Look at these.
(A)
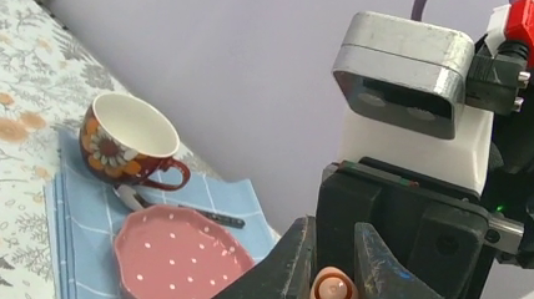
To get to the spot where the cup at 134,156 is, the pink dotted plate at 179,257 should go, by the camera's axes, 42 millimetres left, 120 millimetres up and 29 millimetres back.
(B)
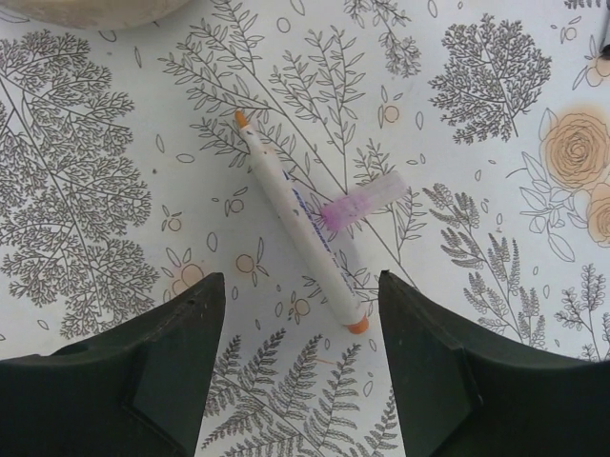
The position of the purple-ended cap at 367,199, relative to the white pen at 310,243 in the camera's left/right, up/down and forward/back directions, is 25 millimetres right, 20 millimetres up and 6 millimetres back.
